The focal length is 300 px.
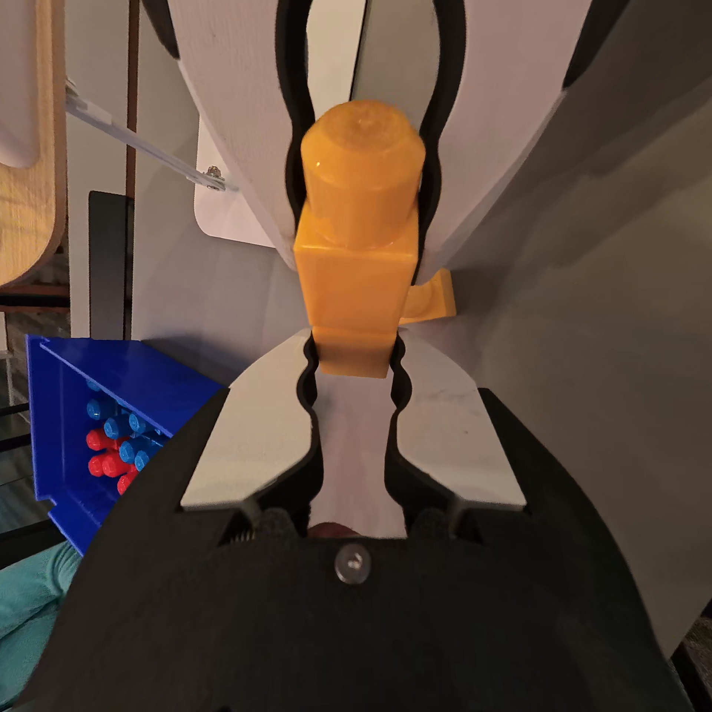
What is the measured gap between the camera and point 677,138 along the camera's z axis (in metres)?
0.15

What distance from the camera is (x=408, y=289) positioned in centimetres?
8.5

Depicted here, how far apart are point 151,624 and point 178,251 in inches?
14.78

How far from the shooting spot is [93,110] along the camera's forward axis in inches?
5.89

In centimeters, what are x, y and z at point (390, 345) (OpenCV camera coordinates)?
(1.3, -0.4, 11.4)

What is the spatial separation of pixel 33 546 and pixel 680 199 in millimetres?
1355

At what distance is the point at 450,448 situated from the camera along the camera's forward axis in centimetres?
7.3

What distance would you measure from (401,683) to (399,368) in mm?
75

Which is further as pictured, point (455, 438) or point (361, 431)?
point (361, 431)

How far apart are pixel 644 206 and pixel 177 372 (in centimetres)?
39.6

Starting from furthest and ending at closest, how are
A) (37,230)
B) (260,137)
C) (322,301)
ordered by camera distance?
1. (37,230)
2. (322,301)
3. (260,137)

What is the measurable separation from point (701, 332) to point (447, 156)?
0.18 metres

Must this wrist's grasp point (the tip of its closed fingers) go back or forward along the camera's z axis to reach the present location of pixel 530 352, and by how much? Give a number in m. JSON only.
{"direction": "forward", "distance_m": 0.047}

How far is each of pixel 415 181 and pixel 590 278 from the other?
16.2cm

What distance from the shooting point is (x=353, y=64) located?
215 millimetres

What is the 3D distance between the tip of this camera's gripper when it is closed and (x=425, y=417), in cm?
6.9

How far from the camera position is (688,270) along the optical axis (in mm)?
152

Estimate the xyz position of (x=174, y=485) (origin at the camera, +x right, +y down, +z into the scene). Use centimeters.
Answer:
(-3.9, 2.8, 6.5)

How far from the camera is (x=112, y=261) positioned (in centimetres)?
40.4

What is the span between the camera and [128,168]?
36.4 centimetres

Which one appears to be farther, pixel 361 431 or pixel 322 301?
pixel 361 431

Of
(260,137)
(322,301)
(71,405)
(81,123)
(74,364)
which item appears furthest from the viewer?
(81,123)

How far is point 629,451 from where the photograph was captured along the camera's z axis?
0.565 ft

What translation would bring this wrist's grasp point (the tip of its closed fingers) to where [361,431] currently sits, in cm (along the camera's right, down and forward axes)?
(0.5, 7.5, 11.3)

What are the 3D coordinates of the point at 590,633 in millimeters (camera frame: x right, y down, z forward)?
(33, 39, 42)

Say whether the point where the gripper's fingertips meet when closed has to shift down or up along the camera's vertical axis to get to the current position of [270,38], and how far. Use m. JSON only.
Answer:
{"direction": "up", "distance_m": 0.051}

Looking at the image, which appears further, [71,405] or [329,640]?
[71,405]
